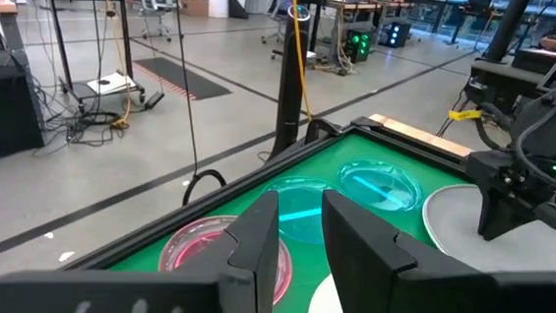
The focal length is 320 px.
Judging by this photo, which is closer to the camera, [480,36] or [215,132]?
[215,132]

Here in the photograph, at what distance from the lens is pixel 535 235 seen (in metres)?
0.52

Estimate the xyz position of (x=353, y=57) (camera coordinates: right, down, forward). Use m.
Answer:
(1.246, -1.633, 5.273)

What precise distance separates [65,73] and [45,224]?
5.690 feet

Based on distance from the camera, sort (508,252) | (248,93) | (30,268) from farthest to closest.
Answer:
(248,93), (30,268), (508,252)

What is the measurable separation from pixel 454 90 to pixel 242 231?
17.182ft

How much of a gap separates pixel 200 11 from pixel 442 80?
4845mm

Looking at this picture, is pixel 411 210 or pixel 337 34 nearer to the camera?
pixel 411 210

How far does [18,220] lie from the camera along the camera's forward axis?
153.2 cm

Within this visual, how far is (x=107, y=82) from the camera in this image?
9.295 feet

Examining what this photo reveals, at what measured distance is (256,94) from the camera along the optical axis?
355.7 centimetres

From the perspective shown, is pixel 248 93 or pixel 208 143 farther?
pixel 248 93

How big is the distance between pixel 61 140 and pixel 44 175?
0.47 m

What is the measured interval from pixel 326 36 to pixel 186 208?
548.5 centimetres

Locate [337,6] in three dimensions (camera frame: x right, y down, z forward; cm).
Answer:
(84.0, -214.5, 453.9)

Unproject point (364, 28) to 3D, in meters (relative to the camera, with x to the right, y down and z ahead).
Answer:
(1.387, -2.064, 5.121)

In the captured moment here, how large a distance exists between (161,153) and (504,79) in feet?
6.56

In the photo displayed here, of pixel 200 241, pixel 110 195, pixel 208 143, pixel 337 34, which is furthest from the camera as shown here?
pixel 337 34

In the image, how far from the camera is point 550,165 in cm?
37.3

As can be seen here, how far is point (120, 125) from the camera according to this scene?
252.3cm

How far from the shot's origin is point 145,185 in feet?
6.27

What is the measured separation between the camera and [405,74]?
5.05m

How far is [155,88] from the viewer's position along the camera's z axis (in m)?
3.33
